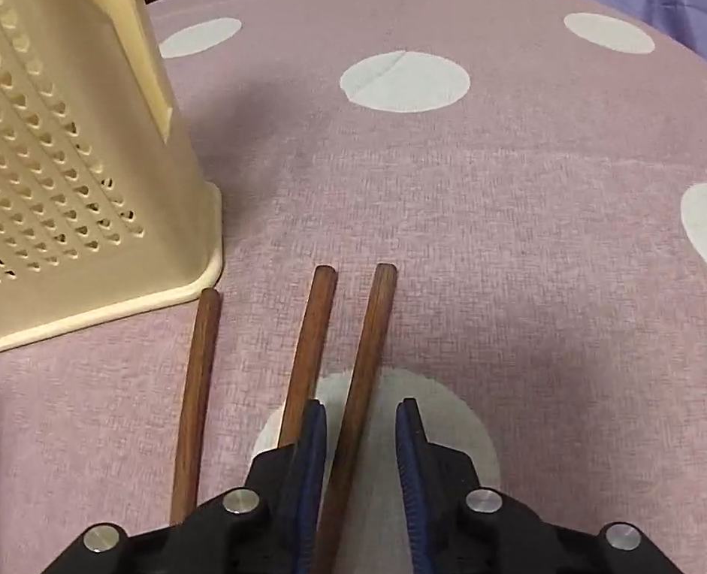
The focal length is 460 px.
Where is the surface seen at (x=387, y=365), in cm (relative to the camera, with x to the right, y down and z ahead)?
(1.1, 2.5, 14.3)

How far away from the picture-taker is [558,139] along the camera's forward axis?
7.77 inches

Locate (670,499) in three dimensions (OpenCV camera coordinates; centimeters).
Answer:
(9.5, 6.3, 10.4)

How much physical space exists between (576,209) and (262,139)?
0.151 m

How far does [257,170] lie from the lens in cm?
20.6

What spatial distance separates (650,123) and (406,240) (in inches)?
6.28

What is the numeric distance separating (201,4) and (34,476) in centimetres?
42.8

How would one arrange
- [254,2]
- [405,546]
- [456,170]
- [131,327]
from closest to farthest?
[405,546]
[131,327]
[456,170]
[254,2]

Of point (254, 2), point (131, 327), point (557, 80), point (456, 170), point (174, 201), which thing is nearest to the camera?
point (174, 201)

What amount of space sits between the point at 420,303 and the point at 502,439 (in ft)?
0.175

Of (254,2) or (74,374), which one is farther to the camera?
(254,2)

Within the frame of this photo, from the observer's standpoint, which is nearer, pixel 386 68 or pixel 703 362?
pixel 703 362

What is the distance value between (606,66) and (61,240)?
304 millimetres

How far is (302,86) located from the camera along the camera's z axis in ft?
0.807

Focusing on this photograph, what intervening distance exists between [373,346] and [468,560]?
0.082 metres

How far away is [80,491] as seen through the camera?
0.417 feet

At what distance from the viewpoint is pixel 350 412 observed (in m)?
0.133

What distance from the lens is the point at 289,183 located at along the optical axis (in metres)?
0.197

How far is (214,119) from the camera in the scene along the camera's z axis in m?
0.238

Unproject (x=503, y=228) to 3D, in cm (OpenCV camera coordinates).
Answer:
(5.7, -2.2, 16.9)

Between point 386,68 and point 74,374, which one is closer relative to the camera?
point 74,374

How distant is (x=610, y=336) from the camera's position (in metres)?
0.138

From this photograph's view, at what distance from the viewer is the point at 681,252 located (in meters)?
0.153
